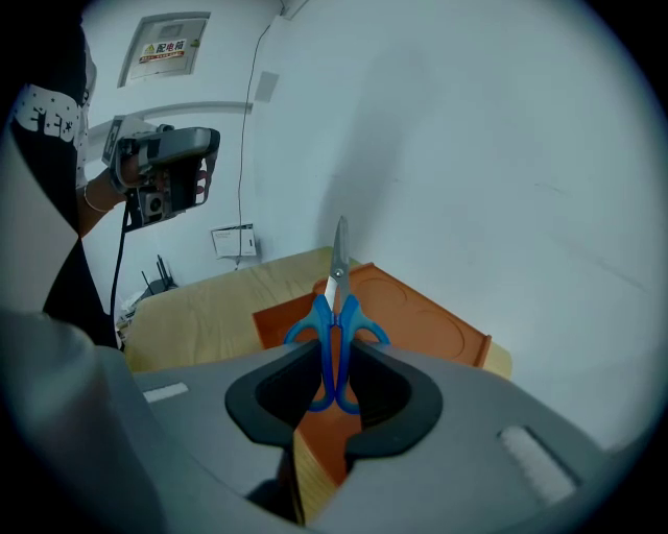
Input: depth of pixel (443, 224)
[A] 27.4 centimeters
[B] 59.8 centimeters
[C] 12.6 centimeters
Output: A
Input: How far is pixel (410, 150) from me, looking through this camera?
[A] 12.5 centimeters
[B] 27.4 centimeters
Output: B
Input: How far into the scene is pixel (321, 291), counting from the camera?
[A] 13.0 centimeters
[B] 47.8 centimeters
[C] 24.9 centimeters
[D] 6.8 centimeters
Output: C
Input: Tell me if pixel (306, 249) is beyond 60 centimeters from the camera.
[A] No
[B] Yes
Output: B
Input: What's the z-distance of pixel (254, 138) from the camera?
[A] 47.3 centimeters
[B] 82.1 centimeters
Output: B
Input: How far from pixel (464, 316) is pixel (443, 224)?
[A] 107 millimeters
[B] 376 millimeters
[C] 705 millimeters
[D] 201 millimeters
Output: D
